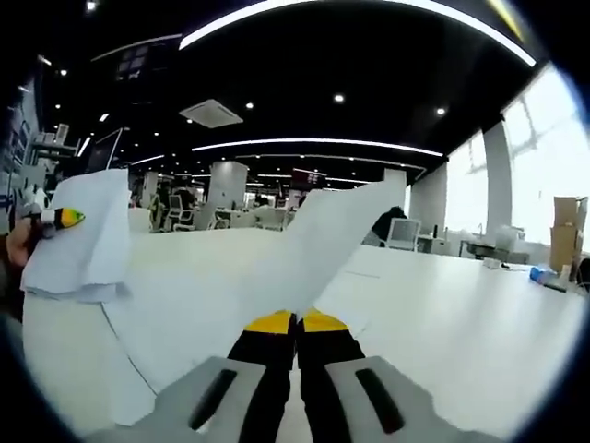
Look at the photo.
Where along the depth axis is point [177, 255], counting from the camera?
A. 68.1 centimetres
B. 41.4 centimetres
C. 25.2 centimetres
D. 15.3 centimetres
B
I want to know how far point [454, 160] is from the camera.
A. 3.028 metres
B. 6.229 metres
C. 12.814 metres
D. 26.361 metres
A
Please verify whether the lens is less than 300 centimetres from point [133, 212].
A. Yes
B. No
A
